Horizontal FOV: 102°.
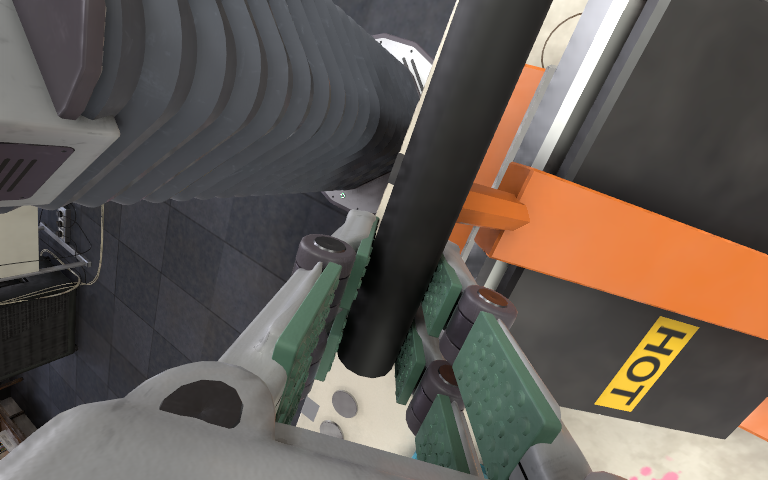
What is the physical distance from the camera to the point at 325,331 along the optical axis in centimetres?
10.0

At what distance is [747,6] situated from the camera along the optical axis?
12.4 centimetres

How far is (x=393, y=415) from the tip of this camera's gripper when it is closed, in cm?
52.6

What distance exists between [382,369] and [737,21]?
0.646ft

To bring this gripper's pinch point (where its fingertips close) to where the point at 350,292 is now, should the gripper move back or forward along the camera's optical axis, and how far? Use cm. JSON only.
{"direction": "back", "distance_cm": 3.1}

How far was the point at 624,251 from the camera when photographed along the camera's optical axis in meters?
0.139

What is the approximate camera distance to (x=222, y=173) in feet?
1.710

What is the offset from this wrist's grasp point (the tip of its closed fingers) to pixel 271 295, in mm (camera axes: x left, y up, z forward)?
(629, -288, 1632)

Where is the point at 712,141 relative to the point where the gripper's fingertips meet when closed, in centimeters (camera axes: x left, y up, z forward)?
(-15.0, 6.7, 1.7)

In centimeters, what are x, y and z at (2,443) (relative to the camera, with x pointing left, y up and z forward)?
(388.6, -207.3, 320.7)

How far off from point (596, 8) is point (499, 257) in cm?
12.2

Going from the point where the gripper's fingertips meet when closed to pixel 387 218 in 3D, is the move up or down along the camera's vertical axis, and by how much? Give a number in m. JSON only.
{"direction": "up", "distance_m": 0.029}

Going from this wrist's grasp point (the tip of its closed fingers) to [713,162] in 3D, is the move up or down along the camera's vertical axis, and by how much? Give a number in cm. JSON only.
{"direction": "up", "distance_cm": 5.8}

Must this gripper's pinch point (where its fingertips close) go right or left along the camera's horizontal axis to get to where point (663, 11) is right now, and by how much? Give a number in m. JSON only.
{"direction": "right", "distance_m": 0.108}

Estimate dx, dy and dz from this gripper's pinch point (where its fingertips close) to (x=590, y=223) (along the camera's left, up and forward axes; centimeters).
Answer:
(-8.6, 2.9, 0.5)

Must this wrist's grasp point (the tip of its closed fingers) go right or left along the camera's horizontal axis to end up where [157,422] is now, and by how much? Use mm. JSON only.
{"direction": "left", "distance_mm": 22}

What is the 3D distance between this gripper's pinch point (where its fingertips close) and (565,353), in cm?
12.8

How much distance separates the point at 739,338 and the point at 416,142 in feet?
0.807

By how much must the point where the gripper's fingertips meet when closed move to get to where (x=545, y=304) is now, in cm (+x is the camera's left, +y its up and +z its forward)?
(-8.7, -1.3, 4.3)

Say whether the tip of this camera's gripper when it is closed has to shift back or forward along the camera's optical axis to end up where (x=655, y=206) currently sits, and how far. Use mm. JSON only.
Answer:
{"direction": "forward", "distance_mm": 26}
